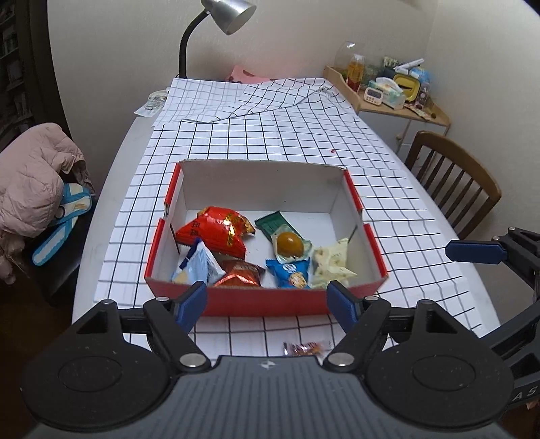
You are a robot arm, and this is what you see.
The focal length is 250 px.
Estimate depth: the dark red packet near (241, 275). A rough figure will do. Looks like 31 centimetres.
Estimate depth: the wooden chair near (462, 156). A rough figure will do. Looks like 78 centimetres.
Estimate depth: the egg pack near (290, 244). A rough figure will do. Looks like 38 centimetres.
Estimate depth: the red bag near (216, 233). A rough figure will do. Looks like 35 centimetres.
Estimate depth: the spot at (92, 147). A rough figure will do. Looks like 102 centimetres.
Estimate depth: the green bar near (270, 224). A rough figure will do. Looks like 44 centimetres.
